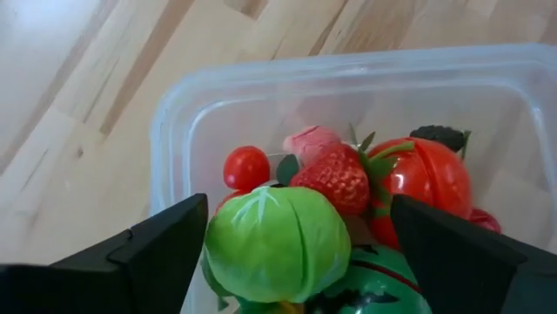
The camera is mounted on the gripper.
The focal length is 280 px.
1. If a caption for this image read 'the tupperware is on the left, the red tomato at x=246, y=174 is on the right', would the caption contain an error?
yes
2. Were this image turned on its side clockwise, would the red tomato at x=246, y=174 be shown below or above the tupperware?
above
3. Would it be accurate to say the red tomato at x=246, y=174 is farther from the camera than the green cabbage-like ball?
yes
